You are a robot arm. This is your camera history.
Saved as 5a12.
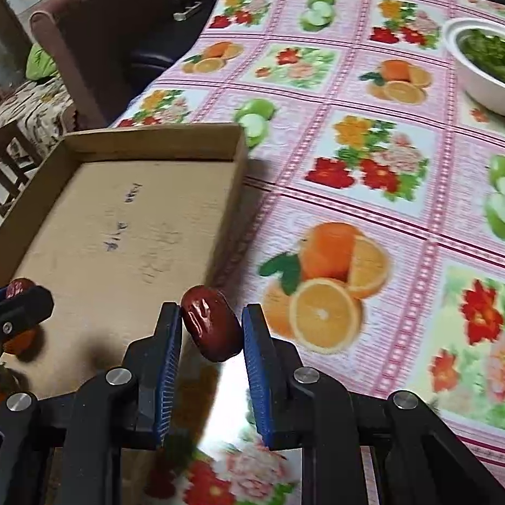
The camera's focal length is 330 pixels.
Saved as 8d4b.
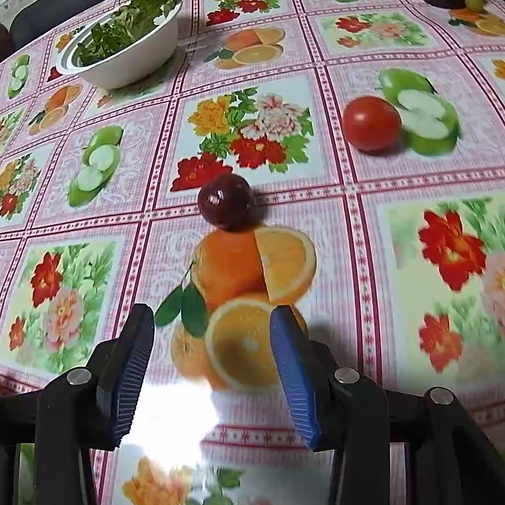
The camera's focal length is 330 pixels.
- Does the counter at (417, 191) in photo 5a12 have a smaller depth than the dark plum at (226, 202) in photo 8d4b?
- nope
